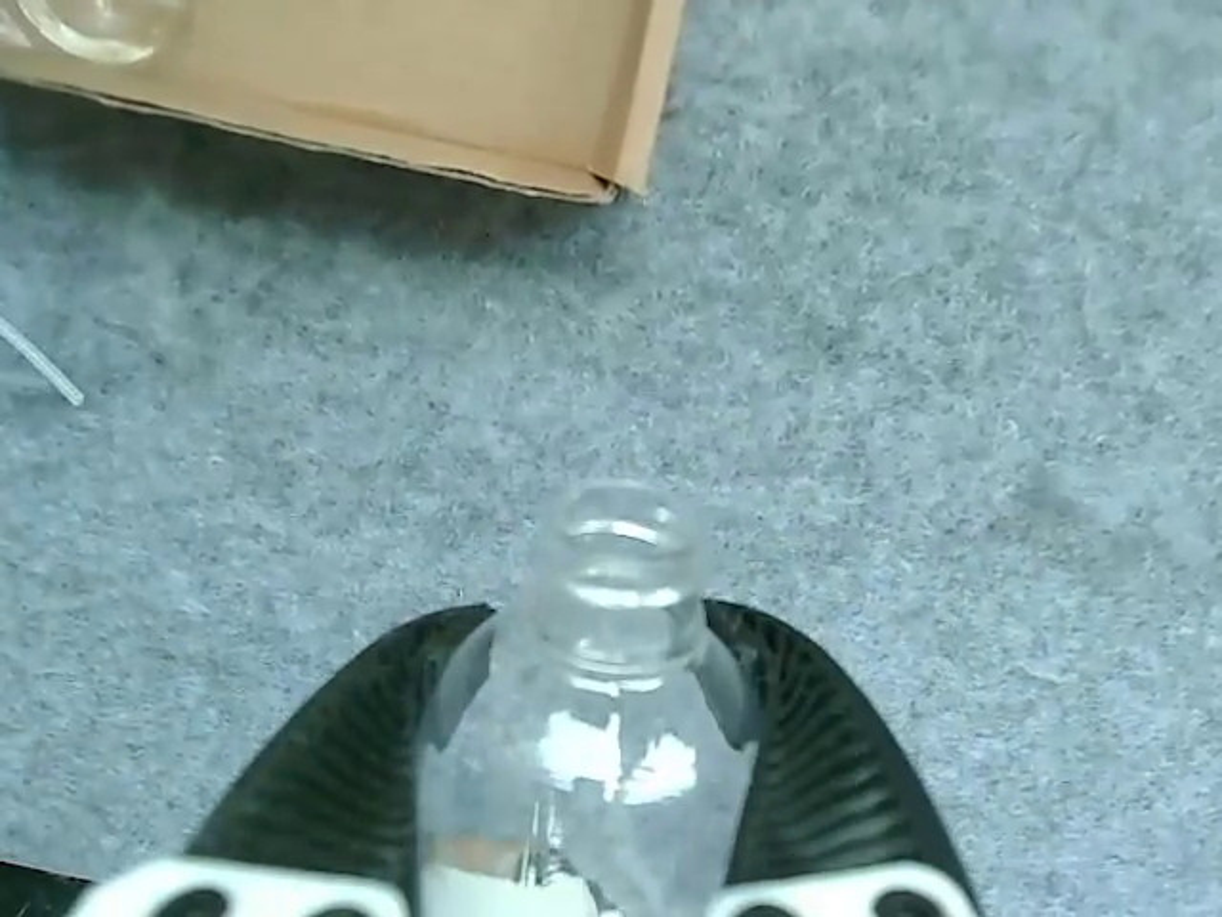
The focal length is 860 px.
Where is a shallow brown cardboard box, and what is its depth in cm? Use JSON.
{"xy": [531, 96], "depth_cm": 18.5}
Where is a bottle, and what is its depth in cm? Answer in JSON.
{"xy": [117, 33], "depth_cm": 18.2}
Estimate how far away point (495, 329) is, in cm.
20.5
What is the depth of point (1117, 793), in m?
0.249
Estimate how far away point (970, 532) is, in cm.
22.2
